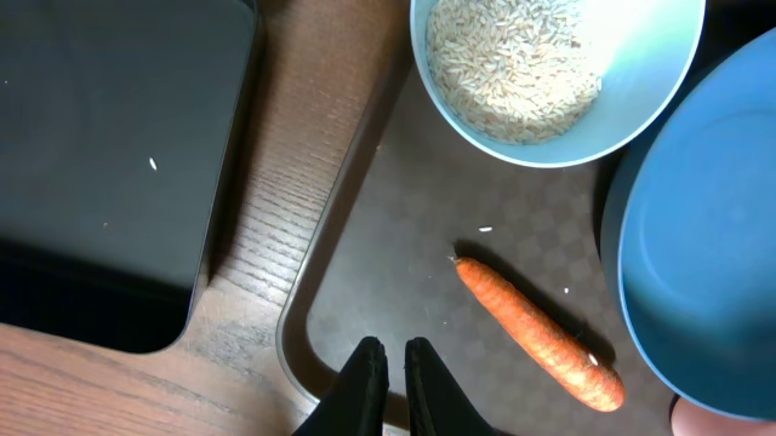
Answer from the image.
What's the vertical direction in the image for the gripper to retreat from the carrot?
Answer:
up
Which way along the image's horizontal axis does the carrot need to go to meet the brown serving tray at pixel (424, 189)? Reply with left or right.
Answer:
left
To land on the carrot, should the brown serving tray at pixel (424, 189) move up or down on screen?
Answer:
down
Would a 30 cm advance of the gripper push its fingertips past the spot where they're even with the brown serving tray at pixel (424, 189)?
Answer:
Yes
